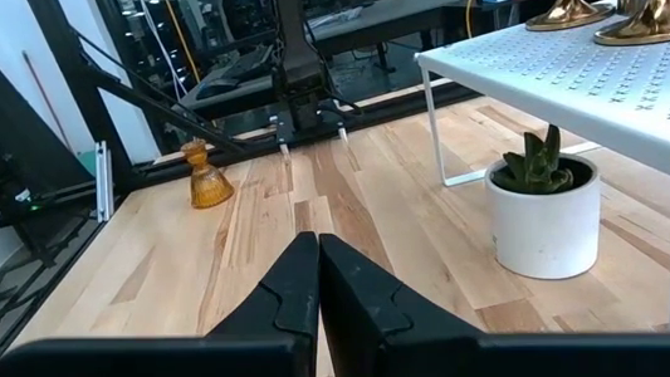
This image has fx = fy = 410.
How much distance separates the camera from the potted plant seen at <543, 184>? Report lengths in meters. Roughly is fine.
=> 0.29 m
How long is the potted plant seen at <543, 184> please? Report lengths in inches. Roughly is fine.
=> 4 in
